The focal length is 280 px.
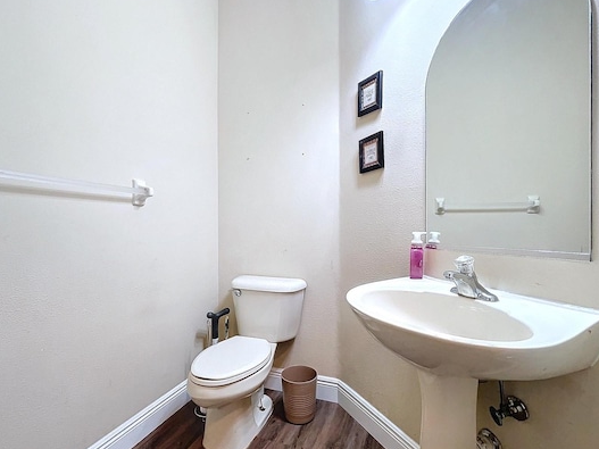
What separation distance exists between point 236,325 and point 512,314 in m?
1.37

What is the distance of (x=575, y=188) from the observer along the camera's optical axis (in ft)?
2.31

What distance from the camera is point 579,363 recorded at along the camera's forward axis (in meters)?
0.60

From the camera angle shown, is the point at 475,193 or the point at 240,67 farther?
the point at 240,67

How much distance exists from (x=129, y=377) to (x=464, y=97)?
5.72ft

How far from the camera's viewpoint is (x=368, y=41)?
4.34 ft

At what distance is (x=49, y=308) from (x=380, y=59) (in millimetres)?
1614

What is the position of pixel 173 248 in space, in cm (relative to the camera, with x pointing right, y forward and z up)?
(-65, 146, -12)

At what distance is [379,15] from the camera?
1.28 metres

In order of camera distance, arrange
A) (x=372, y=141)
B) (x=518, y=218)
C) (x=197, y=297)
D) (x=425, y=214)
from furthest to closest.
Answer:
(x=197, y=297) > (x=372, y=141) > (x=425, y=214) > (x=518, y=218)

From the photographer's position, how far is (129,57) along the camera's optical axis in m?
1.23

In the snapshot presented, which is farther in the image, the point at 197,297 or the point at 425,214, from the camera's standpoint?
the point at 197,297

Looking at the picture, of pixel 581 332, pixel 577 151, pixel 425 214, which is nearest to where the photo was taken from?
pixel 581 332

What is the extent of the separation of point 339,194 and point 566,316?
1030 millimetres

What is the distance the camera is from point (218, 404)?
1.11 meters

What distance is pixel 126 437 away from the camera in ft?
3.97

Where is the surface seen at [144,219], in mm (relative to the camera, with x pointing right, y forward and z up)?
(-712, 1317, 21)

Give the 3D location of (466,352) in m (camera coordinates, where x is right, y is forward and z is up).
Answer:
(0.32, 0.54, -0.25)

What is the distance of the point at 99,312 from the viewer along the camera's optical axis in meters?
1.12

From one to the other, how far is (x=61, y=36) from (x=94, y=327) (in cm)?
106

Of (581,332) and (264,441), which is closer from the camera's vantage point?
(581,332)

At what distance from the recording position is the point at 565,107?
28.8 inches

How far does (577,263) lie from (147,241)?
1.53m
